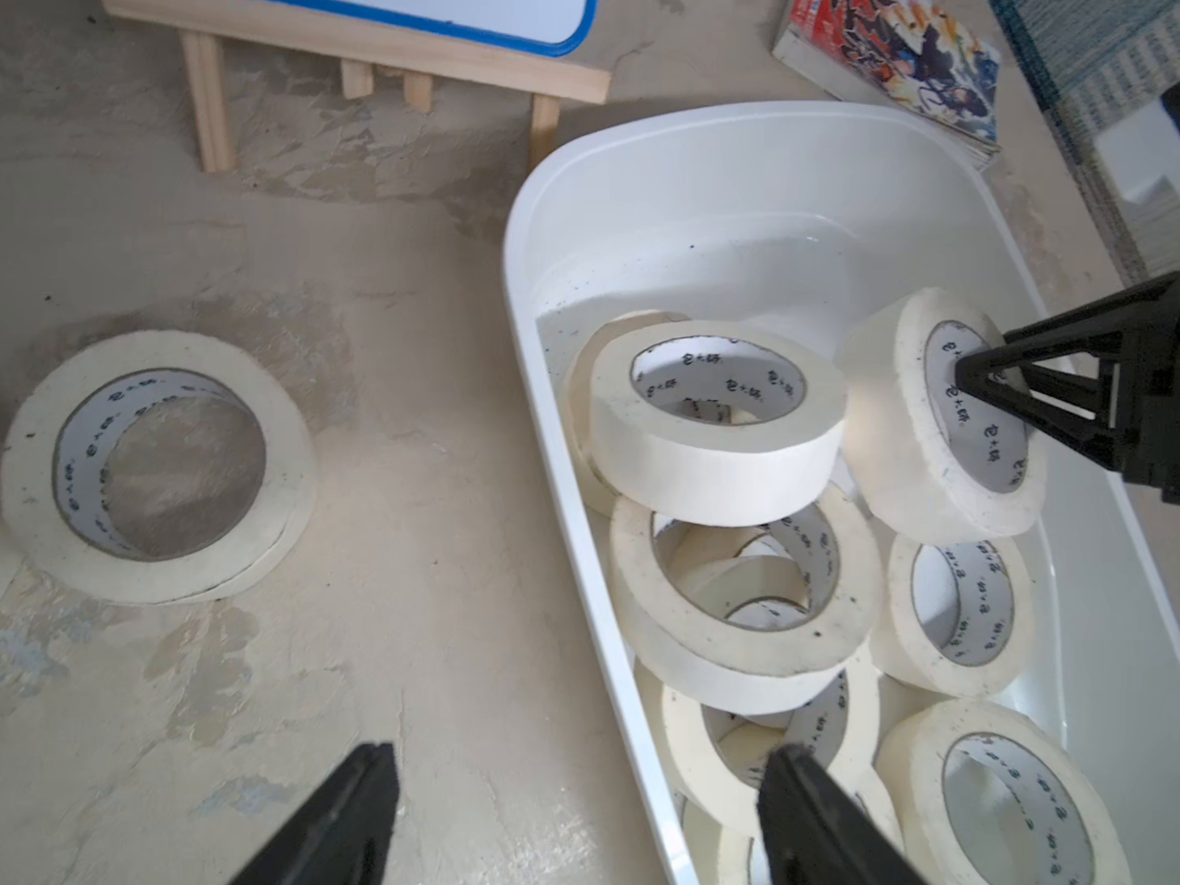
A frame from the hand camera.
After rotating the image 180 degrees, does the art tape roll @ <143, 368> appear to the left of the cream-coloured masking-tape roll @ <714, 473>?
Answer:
no
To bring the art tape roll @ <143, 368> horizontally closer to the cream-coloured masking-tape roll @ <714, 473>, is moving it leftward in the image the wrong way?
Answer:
yes
